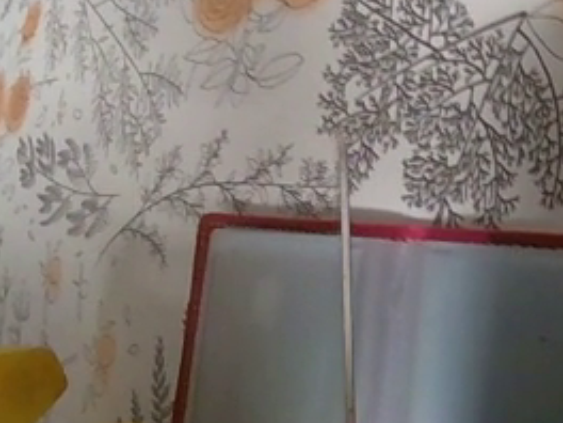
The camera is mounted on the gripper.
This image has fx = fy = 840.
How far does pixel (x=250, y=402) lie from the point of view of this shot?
0.208 m
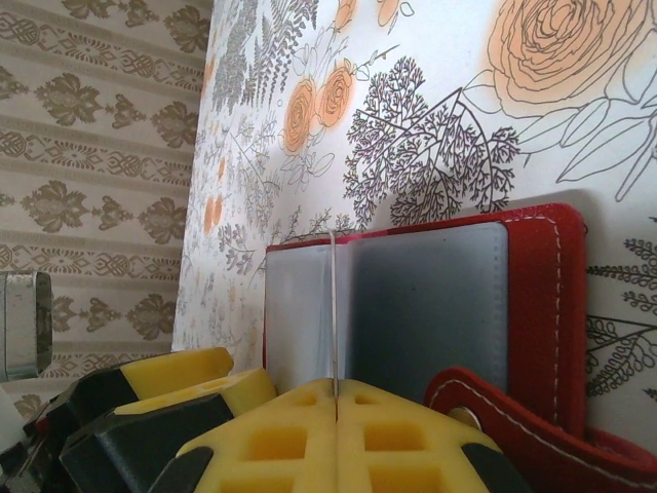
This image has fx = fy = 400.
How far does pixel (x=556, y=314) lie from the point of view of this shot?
0.073 m
